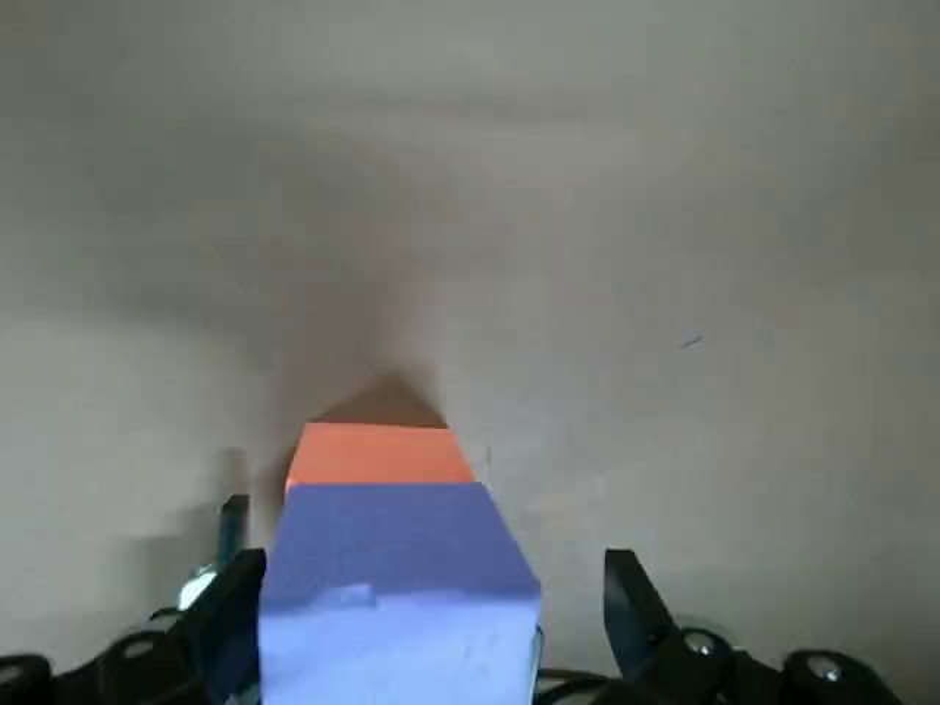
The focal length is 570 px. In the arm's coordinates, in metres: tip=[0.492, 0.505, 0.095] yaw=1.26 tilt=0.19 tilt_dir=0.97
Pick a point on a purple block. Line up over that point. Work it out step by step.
Purple block: at (398, 557)
Spot straight below the gripper: (440, 554)
Gap right in the image ≈ -0.013 m
Gap up in the image ≈ 0.019 m
Image right, in the arm's axes = (cos(yaw), sin(yaw)) = (cos(1.26), sin(1.26)) = (0.306, 0.952)
Image up, in the arm's axes = (-sin(yaw), cos(yaw)) = (-0.952, 0.306)
Move = gap right × image right + gap up × image up = -0.013 × (0.306, 0.952) + 0.019 × (-0.952, 0.306) = (-0.022, -0.007) m
New position = tip + move = (0.492, 0.505) + (-0.022, -0.007) = (0.470, 0.498) m
Length of the move = √((-0.022)² + (-0.007)²) = 0.023 m
Lined up before the move (within 0.02 m)? 0.023 ≥ 0.02, so no
